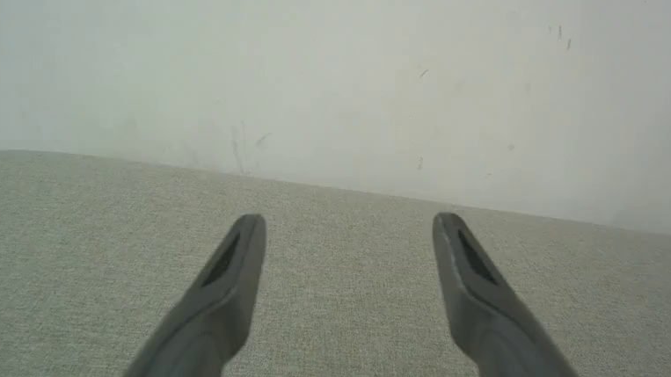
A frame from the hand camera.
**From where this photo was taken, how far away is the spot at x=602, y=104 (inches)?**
22.8 inches

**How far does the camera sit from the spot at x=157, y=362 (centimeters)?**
6.7 centimeters

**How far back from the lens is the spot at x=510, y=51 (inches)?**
21.5 inches

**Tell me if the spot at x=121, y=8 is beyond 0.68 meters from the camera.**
no

